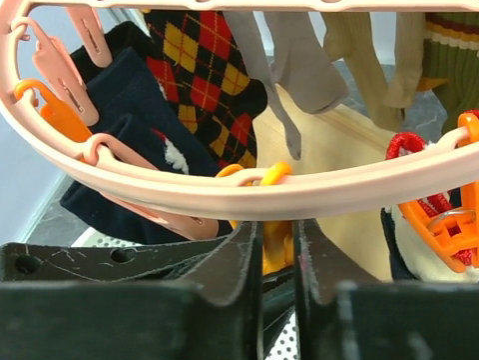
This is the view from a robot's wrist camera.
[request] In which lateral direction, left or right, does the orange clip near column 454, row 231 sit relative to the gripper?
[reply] Right
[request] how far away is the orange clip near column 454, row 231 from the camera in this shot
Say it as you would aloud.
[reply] One hundred fifty-seven millimetres
